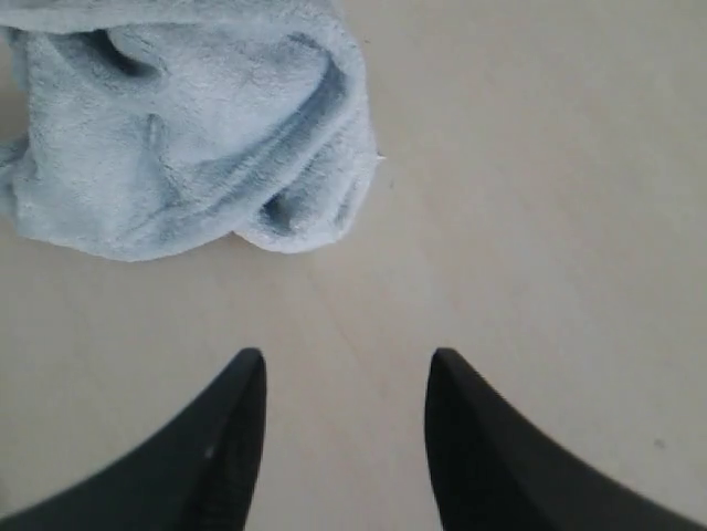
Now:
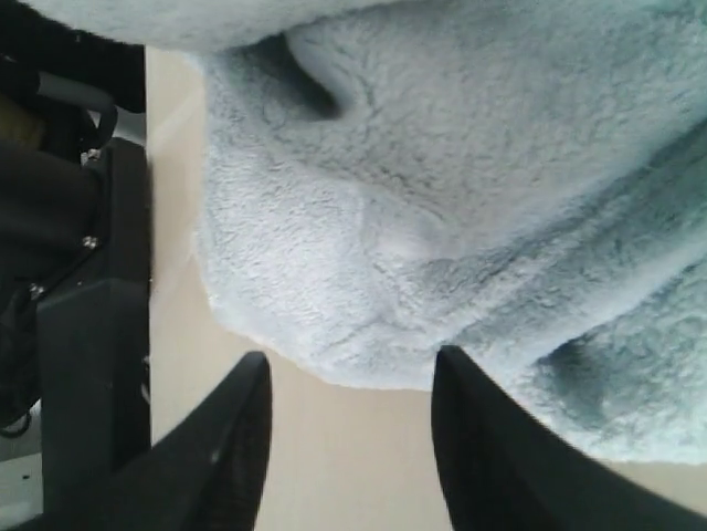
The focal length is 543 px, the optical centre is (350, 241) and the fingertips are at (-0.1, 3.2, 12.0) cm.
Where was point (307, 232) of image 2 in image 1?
[113, 150]
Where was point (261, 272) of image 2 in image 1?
[79, 180]
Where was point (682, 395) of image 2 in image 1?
[318, 209]
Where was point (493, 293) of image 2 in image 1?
[235, 176]
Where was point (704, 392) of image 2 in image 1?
[325, 205]
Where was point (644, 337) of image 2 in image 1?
[303, 188]
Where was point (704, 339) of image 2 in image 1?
[323, 183]
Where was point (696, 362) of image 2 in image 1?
[321, 194]
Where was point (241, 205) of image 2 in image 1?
[63, 130]
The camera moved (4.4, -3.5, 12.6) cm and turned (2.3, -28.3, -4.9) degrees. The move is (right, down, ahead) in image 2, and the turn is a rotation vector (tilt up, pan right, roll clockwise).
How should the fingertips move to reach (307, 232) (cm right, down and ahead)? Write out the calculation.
In image 1: (113, 150)
Lens distortion: small
With the camera's turn undone = (113, 150) rotated by (-2.3, 28.3, 4.9) degrees = (402, 172)
Shift in x = 402 - 307 = 95 px
Pixels from centre = 402 - 350 = 52 px
Depth = (focal length * move right - pixels from centre * move ahead) / shift = (543 * 4.4 - 52 * 12.6) / 95 = (2389.2 - 655.2) / 95 = 1734 / 95 = 18.3 cm
Right of the camera = (x - centre x) * depth / focal length = (307 - 350) * 18.3 / 543 = -1.4 cm
Down from the camera = (y - centre y) * depth / focal length = (232 - 241) * 18.3 / 543 = -0.3 cm
From the fingertips = (right, down, depth) - fingertips = (-1.4, -0.3, 18.3) - (-0.1, 3.2, 12.0) = (-1.3, -3.5, 6.3) cm
Between the fingers? no
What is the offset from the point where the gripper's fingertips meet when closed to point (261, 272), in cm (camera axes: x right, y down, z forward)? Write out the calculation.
In image 1: (79, 180)
Lens distortion: small
With the camera's turn undone = (79, 180) rotated by (-2.3, 28.3, 4.9) degrees = (372, 198)
Shift in x = 372 - 261 = 111 px
Pixels from centre = 372 - 350 = 22 px
Depth = (focal length * move right - pixels from centre * move ahead) / shift = (543 * 4.4 - 22 * 12.6) / 111 = (2389.2 - 277.2) / 111 = 2112 / 111 = 19.0 cm
Right of the camera = (x - centre x) * depth / focal length = (261 - 350) * 19.0 / 543 = -3.1 cm
Down from the camera = (y - centre y) * depth / focal length = (272 - 241) * 19.0 / 543 = 1.1 cm
From the fingertips = (right, down, depth) - fingertips = (-3.1, 1.1, 19.0) - (-0.1, 3.2, 12.0) = (-3.0, -2.1, 7.0) cm
Between the fingers? no
